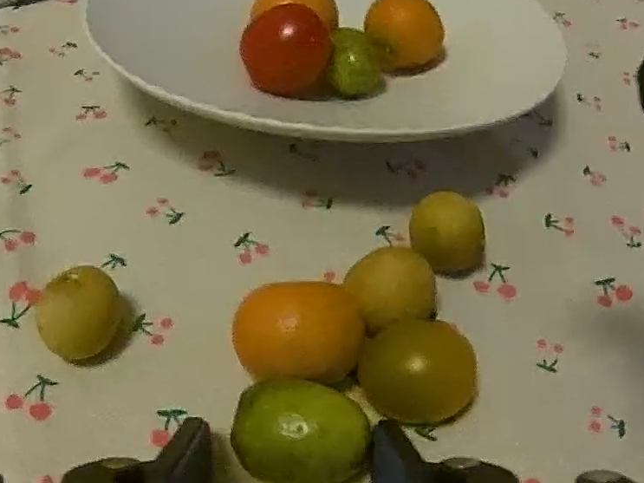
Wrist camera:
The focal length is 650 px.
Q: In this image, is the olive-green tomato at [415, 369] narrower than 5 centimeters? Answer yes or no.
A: Yes
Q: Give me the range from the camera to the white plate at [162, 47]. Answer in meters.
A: 0.266 meters
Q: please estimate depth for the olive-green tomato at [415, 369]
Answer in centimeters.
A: 16.8 centimeters
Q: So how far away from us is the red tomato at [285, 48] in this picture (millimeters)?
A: 246 millimeters
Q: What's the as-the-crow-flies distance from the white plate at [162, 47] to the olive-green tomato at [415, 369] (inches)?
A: 7.2 inches
